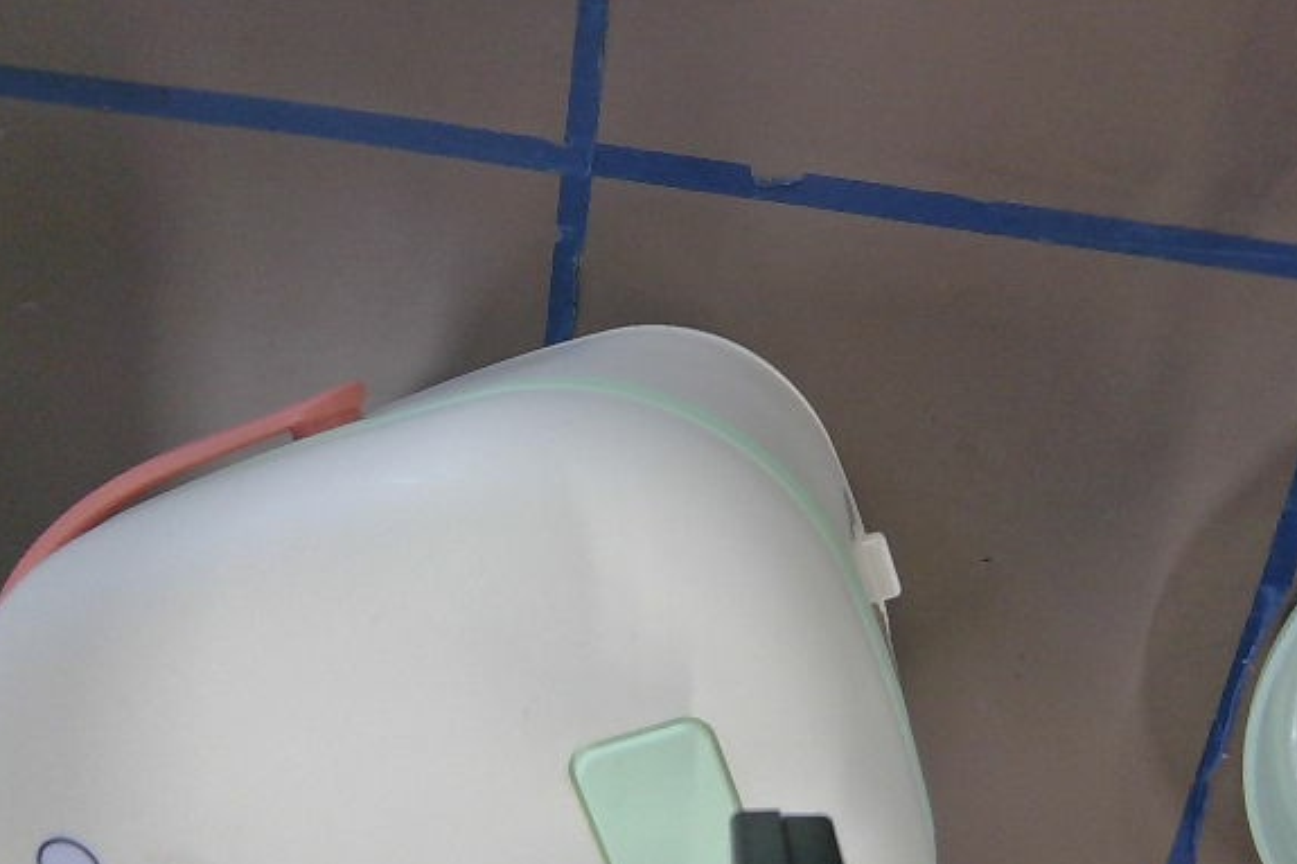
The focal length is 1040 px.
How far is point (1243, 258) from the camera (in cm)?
31.3
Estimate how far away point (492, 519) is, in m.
0.17
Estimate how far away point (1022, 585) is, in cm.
34.9
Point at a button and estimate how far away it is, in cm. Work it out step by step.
Pixel: (655, 806)
Edges: (600, 852), (739, 806)
Apparent size = √((739 - 600)² + (852 - 806)²) = 146 px
True size ≈ 2.6 cm
Depth = focal length × true size / apparent size = 1040 × 2.6 / 146 = 18.5 cm
